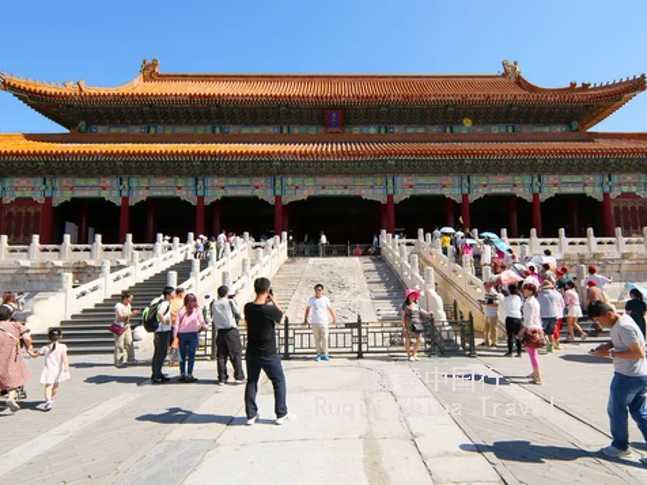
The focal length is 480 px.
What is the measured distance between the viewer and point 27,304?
1653cm

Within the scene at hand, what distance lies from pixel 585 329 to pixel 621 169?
15.1 meters

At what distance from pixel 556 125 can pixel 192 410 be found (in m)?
26.6

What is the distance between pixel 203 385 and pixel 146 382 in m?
1.00

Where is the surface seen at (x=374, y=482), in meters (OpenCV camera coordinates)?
(0.37, 1.71, 3.41)

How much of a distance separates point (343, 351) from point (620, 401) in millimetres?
6273

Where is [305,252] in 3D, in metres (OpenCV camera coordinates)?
(-0.78, 0.42, 21.56)

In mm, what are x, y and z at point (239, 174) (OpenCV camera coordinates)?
(-3967, -3265, 23317)

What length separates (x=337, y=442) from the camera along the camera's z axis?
426 cm

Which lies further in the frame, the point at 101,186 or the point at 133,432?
the point at 101,186

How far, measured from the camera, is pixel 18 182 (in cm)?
2289

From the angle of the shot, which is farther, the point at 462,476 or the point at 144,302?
the point at 144,302

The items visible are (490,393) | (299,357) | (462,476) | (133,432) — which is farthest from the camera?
(299,357)

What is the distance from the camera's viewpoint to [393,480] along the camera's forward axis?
3.46 metres

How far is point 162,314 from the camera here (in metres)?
7.57

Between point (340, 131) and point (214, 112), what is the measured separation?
676cm

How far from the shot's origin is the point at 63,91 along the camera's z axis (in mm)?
24559

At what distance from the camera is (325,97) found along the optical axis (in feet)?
84.4

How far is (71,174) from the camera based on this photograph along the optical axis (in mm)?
22992

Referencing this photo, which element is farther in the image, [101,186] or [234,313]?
[101,186]

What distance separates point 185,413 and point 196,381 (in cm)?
197

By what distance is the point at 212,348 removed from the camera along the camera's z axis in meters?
8.80

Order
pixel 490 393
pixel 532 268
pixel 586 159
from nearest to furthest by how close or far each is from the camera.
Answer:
pixel 490 393, pixel 532 268, pixel 586 159
